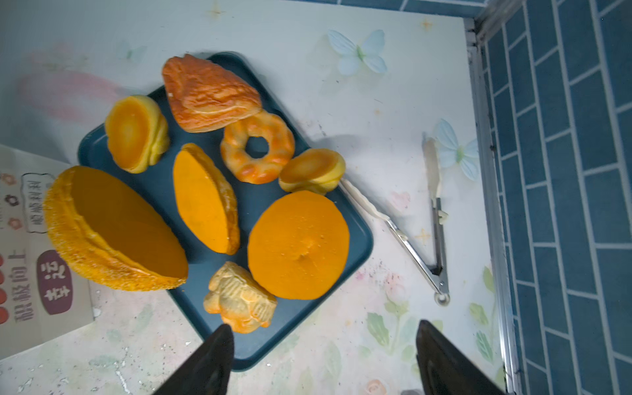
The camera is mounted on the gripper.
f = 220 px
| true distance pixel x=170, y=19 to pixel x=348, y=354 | 0.567 metres |
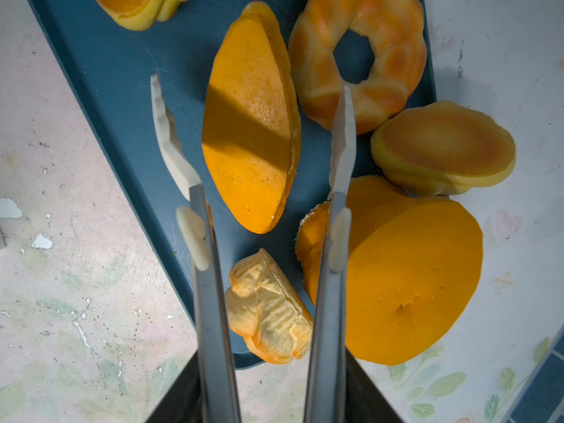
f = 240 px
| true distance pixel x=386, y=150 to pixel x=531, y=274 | 0.267 metres |
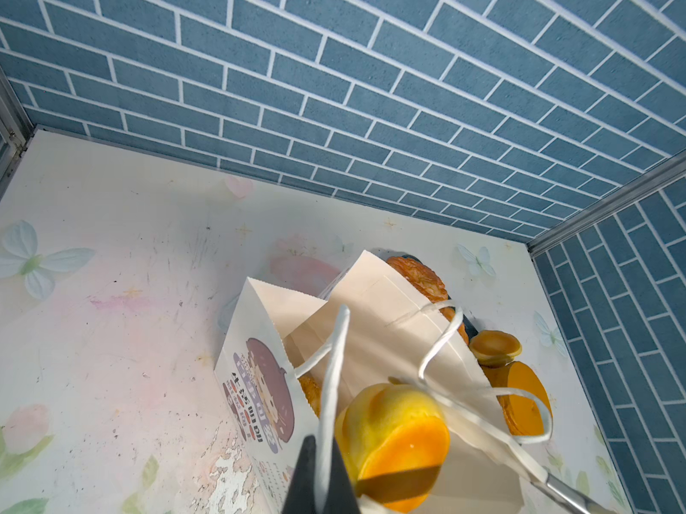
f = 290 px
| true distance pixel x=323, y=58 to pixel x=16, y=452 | 0.585 metres |
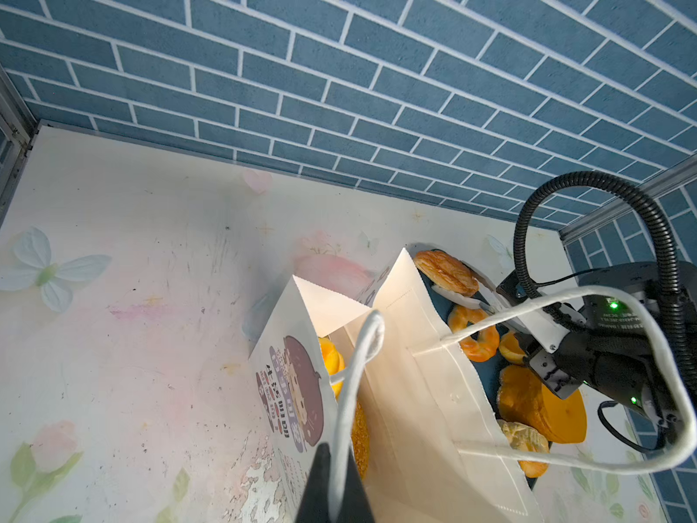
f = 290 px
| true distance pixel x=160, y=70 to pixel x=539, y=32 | 0.515 metres |
